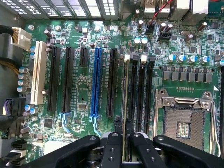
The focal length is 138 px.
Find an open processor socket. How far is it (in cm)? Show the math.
Position in the image: (182, 122)
Opposite edges: (153, 120), (216, 124)
Span in pixels = √((216 − 153)² + (124 − 120)²) = 63 px
Physical span ≈ 7.5 cm
Depth = focal length × physical span / span in pixels = 138 × 7.5 / 63 = 16.4 cm
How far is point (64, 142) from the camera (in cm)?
18.9
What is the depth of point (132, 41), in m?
0.188
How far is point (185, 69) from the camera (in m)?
0.179
